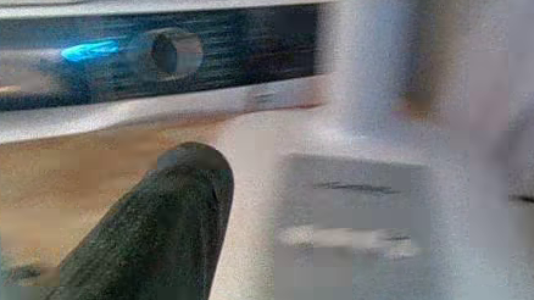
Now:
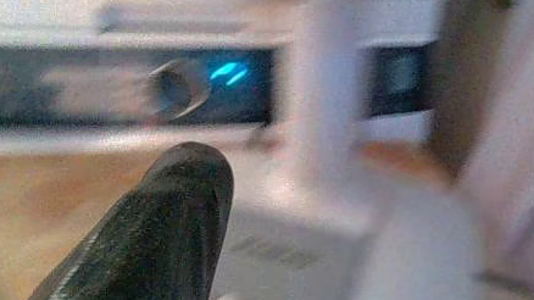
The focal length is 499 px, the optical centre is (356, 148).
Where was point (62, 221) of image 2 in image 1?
[93, 197]
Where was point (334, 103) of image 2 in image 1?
[368, 47]
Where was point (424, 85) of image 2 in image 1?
hidden
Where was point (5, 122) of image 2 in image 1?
out of view
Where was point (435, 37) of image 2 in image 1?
out of view
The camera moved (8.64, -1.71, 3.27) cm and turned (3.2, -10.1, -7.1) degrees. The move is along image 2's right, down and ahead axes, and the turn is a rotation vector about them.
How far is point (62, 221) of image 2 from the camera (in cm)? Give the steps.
Match in image 1: (93, 197)
Lens distortion: small
With the camera's turn undone = (93, 197) rotated by (-3.2, 10.1, 7.1) degrees = (190, 195)
Parallax in x = 190 − 62 = 128 px
Pixels from centre = 190 − 356 = -166 px
Depth = (focal length × move right − pixels from centre × move ahead) / parallax = (499 × 8.64 − (-166) × 3.27) / 128 = (4311.36 − (-542.82)) / 128 = 4854.18 / 128 = 37.9 cm
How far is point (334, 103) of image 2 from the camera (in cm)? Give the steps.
Match in image 1: (368, 47)
Lens distortion: small
With the camera's turn undone = (368, 47) rotated by (-3.2, 10.1, 7.1) degrees = (468, 82)
Parallax in x = 468 − 334 = 134 px
Pixels from centre = 468 − 356 = 112 px
Depth = (focal length × move right − pixels from centre × move ahead) / parallax = (499 × 8.64 − 112 × 3.27) / 134 = (4311.36 − 366.24) / 134 = 3945.12 / 134 = 29.4 cm
